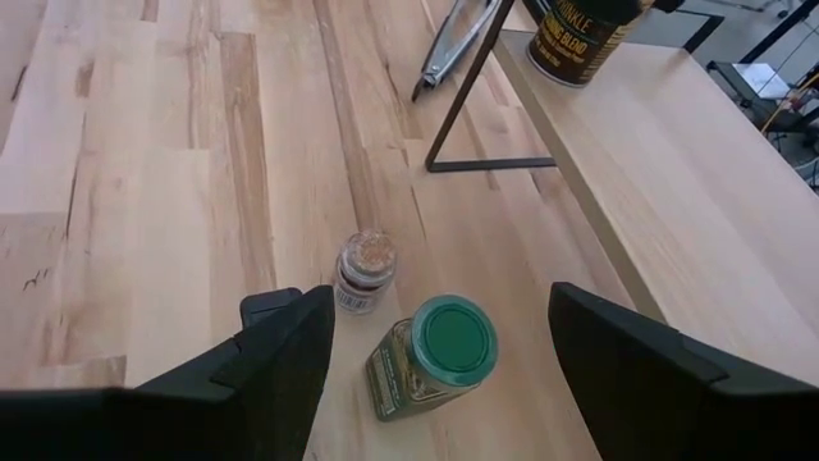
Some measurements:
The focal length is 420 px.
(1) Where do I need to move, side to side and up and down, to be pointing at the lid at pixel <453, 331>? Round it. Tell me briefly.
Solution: 1 centimetre to the right and 6 centimetres down, roughly.
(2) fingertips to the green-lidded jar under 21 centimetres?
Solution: Yes
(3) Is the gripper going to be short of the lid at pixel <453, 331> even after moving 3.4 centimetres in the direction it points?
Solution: Yes
